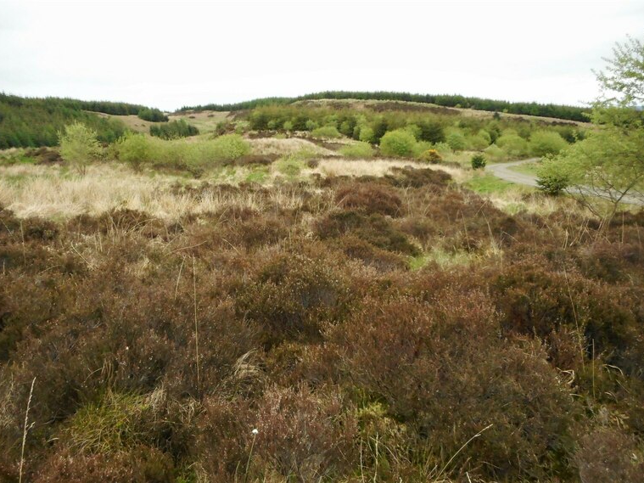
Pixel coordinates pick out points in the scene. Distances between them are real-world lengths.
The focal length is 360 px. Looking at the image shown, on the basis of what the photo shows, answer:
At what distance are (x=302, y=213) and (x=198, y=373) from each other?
6075 millimetres

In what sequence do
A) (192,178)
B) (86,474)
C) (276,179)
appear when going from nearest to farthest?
(86,474)
(276,179)
(192,178)

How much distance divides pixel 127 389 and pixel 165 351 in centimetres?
31

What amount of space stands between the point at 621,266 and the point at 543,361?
3466mm

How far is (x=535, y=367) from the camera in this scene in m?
2.26

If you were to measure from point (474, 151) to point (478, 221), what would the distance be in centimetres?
5531

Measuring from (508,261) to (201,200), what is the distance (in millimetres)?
7416

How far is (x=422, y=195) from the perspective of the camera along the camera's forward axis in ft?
40.4

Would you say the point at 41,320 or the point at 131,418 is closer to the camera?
the point at 131,418

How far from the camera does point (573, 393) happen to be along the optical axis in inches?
93.0

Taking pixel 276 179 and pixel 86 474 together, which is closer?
pixel 86 474

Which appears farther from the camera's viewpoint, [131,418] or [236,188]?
[236,188]

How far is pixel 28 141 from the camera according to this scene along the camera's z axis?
64.0 meters

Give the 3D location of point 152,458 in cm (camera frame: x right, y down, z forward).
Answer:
(-85, 108, 178)

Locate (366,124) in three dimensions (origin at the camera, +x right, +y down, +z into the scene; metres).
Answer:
(7.97, -21.26, 65.30)

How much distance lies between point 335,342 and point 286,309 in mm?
705

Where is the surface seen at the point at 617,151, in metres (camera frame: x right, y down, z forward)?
(6.82, -2.08, 8.40)

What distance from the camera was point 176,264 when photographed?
4643mm

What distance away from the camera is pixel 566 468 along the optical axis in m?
1.87

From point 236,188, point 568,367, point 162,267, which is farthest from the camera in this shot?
point 236,188

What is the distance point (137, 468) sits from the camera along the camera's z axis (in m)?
1.69

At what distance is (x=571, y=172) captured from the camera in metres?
9.22

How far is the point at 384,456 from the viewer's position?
1.92 m
